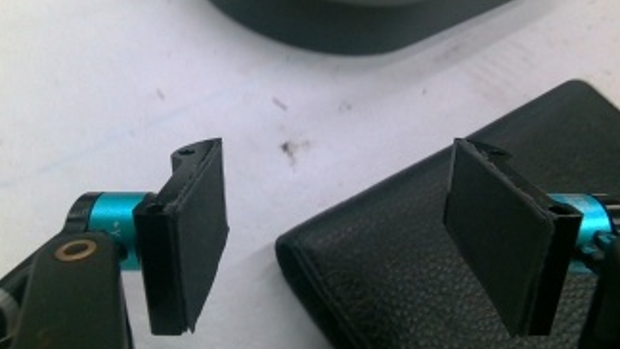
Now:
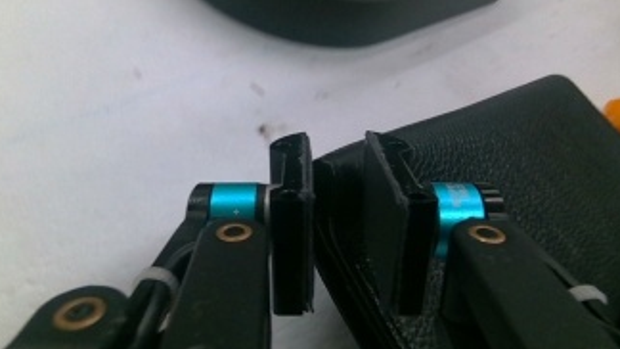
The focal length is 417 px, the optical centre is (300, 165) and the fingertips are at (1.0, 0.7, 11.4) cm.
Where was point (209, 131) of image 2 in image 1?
[232, 151]
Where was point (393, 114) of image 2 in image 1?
[420, 123]
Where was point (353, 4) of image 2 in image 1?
[376, 10]
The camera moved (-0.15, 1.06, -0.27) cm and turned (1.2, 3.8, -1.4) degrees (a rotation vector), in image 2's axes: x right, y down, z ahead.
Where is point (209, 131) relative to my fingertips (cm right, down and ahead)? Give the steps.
In image 1: (232, 151)
Lens distortion: small
Without the rotation = (232, 151) rotated by (-1.2, -3.8, 1.4) degrees = (204, 158)
Disparity in y = 158 - 131 = 27 px
Pixels from centre = 158 - 165 = -7 px
Depth = (focal length * move down - pixels from centre * move ahead) / disparity = (417 * 1.06 - (-7) * (-0.27)) / 27 = (442.02 - 1.89) / 27 = 440.13 / 27 = 16.3 cm
Right of the camera = (x - centre x) * depth / focal length = (209 - 300) * 16.3 / 417 = -3.6 cm
Down from the camera = (y - centre y) * depth / focal length = (131 - 165) * 16.3 / 417 = -1.3 cm
From the fingertips = (right, down, depth) - fingertips = (-3.6, -1.3, 16.3) - (1.0, 0.7, 11.4) = (-4.6, -2.0, 4.9) cm
Between the fingers? no
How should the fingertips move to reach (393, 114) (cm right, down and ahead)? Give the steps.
In image 1: (420, 123)
Lens distortion: small
Without the rotation = (420, 123) rotated by (-1.2, -3.8, 1.4) degrees = (391, 135)
Disparity in y = 135 - 114 = 21 px
Pixels from centre = 135 - 165 = -30 px
Depth = (focal length * move down - pixels from centre * move ahead) / disparity = (417 * 1.06 - (-30) * (-0.27)) / 21 = (442.02 - 8.1) / 21 = 433.92 / 21 = 20.7 cm
Right of the camera = (x - centre x) * depth / focal length = (393 - 300) * 20.7 / 417 = 4.6 cm
Down from the camera = (y - centre y) * depth / focal length = (114 - 165) * 20.7 / 417 = -2.5 cm
From the fingertips = (right, down, depth) - fingertips = (4.6, -2.5, 20.7) - (1.0, 0.7, 11.4) = (3.6, -3.2, 9.3) cm
Between the fingers? no
